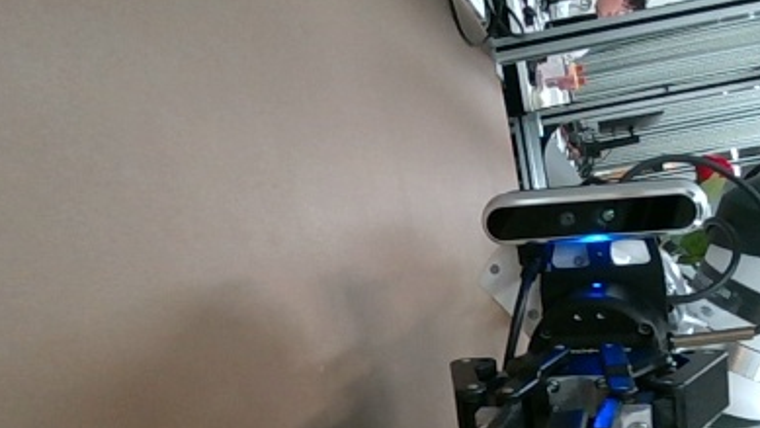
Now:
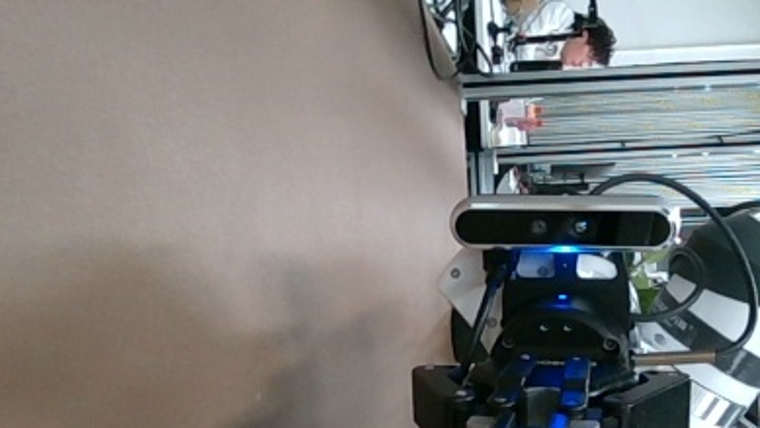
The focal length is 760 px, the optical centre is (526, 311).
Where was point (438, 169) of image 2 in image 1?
[480, 136]
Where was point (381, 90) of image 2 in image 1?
[411, 62]
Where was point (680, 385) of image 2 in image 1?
moved
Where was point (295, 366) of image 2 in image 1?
[356, 338]
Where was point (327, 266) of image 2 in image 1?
[376, 240]
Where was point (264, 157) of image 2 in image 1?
[299, 138]
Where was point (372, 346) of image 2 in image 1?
[431, 315]
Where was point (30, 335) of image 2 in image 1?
[94, 323]
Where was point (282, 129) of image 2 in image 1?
[314, 110]
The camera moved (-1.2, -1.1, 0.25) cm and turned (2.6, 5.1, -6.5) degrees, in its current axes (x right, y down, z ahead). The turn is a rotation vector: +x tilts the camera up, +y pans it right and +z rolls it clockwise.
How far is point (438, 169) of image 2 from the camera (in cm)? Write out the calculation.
In image 1: (480, 136)
Lens distortion: small
With the camera's turn undone = (480, 136) rotated by (-2.6, -5.1, 6.5) degrees = (431, 163)
Parallax in x = 431 - 438 = -7 px, too small to triangulate
Estimated depth ≈ 113.0 cm
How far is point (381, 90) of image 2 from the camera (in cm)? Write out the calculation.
In image 1: (411, 62)
Lens distortion: small
With the camera's turn undone = (411, 62) rotated by (-2.6, -5.1, 6.5) degrees = (370, 81)
Parallax in x = 370 - 381 = -11 px
Pixels from centre = 370 - 526 = -156 px
Depth = (focal length * move right - pixels from centre * move ahead) / parallax = (760 * (-1.2) - (-156) * 0.25) / (-11) = (-912 - (-39)) / (-11) = -873 / (-11) = 79.4 cm
